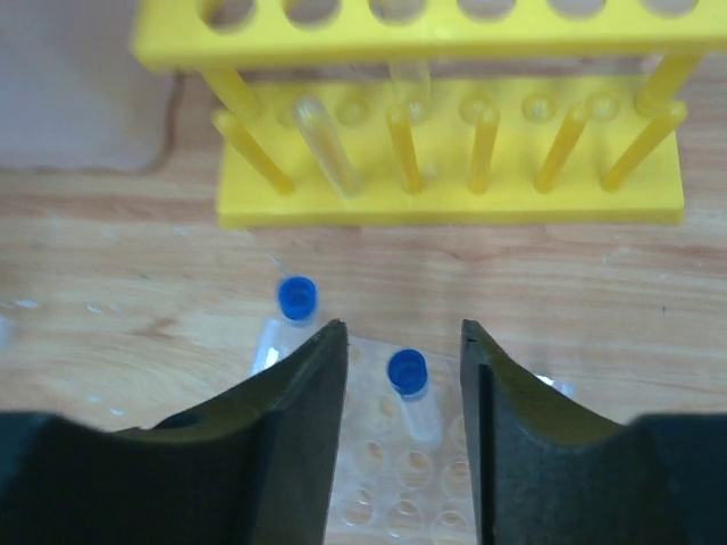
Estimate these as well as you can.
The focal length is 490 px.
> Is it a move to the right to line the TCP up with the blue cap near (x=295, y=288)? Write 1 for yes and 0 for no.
0
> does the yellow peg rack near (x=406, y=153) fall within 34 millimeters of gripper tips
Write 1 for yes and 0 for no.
0
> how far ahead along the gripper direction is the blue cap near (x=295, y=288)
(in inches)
0.7 inches.
